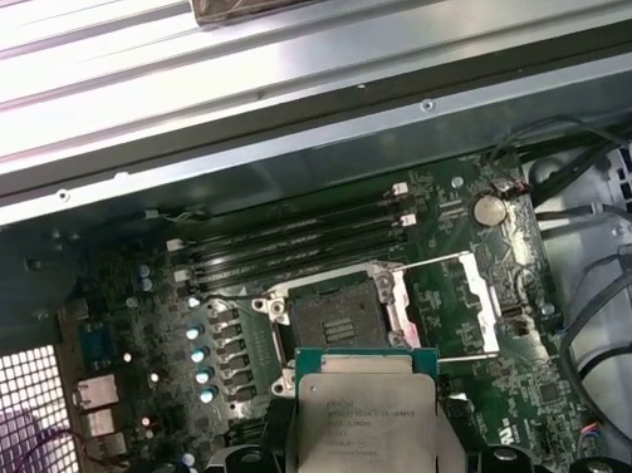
How far away does the cpu cover at <447, 299> sit from the point where this was shot?
A: 321 millimetres
B: 156 millimetres
-> A
Find the depth of point <557, 220>.
A: 625 millimetres
B: 335 millimetres
C: 2178 millimetres
D: 1167 millimetres
-> B
Give me the direct distance from the cpu cover at <447, 299> to point <39, 207>.
A: 236 millimetres
B: 152 millimetres
C: 368 millimetres
D: 97 millimetres
-> A
Range to point <268, 223>?
A: 330 millimetres
B: 1060 millimetres
C: 591 millimetres
-> A
